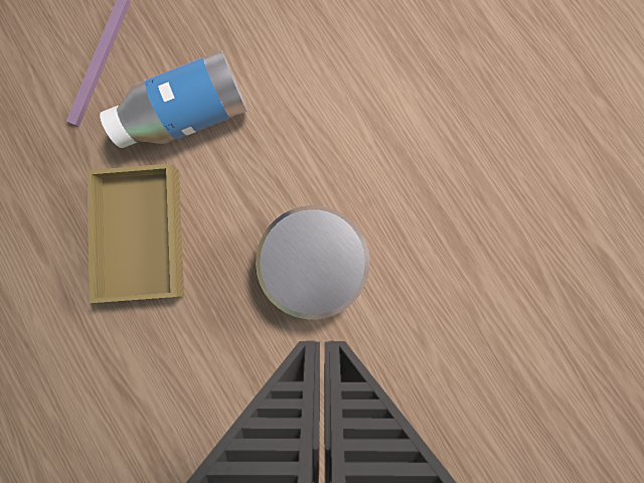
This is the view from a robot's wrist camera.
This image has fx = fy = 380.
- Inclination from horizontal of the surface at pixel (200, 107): 50 degrees
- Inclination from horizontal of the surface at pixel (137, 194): 0 degrees
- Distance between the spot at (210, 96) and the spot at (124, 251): 15 cm
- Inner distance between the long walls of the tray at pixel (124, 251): 6 cm
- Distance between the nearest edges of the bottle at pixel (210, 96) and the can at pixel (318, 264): 9 cm
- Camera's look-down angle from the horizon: 84 degrees
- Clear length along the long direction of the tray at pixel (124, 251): 10 cm
